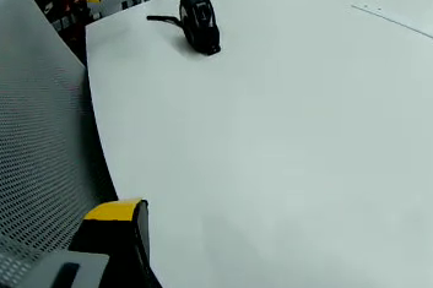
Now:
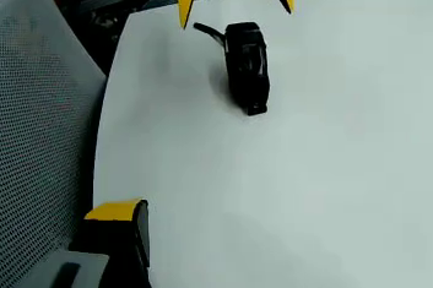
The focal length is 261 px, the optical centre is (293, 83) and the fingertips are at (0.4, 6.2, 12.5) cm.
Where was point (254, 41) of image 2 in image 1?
[203, 1]
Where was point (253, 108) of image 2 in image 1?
[210, 50]
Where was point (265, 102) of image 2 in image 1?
[218, 43]
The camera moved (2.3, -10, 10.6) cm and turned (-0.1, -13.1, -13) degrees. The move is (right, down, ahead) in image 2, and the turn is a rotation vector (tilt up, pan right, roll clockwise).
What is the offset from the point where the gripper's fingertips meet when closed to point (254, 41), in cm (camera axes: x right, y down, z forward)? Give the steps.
Match in image 1: (203, 1)
Lens distortion: too large to triangulate
Estimated depth ≈ 29.5 cm
Right of the camera = (x − centre x) × depth / focal length = (254 − 293) × 29.5 / 261 = -4.4 cm
Down from the camera = (y − centre y) × depth / focal length = (41 − 83) × 29.5 / 261 = -4.7 cm
Offset = (right, down, depth) − fingertips = (-4.4, -4.7, 29.5) − (0.4, 6.2, 12.5) = (-4.8, -10.9, 17.0) cm
Between the fingers? no
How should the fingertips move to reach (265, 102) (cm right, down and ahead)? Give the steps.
Match in image 1: (218, 43)
Lens distortion: small
With the camera's turn undone = (218, 43) rotated by (0.1, 13.1, 13) degrees = (290, 35)
Shift in y = 35 − 102 = -67 px
Pixels from centre = 35 − 83 = -48 px
Depth = (focal length × move down − pixels from centre × move ahead) / shift = (261 × (-10) − (-48) × 10.6) / (-67) = (-2610 − (-508.8)) / (-67) = -2101.2 / (-67) = 31.4 cm
Right of the camera = (x − centre x) × depth / focal length = (265 − 293) × 31.4 / 261 = -3.4 cm
Down from the camera = (y − centre y) × depth / focal length = (102 − 83) × 31.4 / 261 = 2.3 cm
Offset = (right, down, depth) − fingertips = (-3.4, 2.3, 31.4) − (0.4, 6.2, 12.5) = (-3.8, -3.9, 18.9) cm
Between the fingers? no
